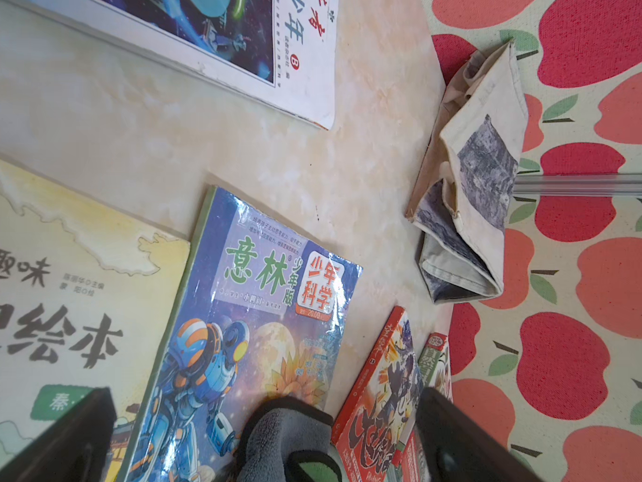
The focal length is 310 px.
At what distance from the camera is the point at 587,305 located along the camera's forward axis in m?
0.742

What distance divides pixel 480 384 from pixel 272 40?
2.588 feet

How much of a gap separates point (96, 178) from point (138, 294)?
0.060 m

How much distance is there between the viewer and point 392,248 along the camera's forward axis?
0.454 meters

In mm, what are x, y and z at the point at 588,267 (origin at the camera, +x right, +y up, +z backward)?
(540, -48, -764)

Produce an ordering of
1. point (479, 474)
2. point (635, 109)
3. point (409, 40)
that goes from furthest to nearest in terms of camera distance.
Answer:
point (635, 109) → point (409, 40) → point (479, 474)

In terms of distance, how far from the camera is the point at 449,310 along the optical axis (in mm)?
753

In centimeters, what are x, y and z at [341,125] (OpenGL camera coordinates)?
(1.7, 10.8, -31.5)

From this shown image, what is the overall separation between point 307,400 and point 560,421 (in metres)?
0.626

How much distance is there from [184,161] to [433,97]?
1.568 feet

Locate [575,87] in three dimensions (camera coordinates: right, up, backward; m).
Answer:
(0.423, 0.247, -0.607)

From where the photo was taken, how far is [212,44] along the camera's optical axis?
0.563ft

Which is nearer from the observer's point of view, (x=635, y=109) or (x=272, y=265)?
(x=272, y=265)

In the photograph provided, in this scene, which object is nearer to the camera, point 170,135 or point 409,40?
point 170,135

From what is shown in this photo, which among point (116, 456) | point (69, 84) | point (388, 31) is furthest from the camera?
point (388, 31)

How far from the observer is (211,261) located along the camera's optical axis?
0.628 feet

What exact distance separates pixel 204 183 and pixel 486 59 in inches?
21.30

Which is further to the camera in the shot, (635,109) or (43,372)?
(635,109)

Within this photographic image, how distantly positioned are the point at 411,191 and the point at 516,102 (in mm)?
291

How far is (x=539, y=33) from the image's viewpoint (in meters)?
0.528

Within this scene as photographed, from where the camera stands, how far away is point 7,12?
99 mm

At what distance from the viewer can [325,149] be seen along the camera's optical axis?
297mm

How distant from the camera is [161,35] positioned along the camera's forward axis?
146 millimetres
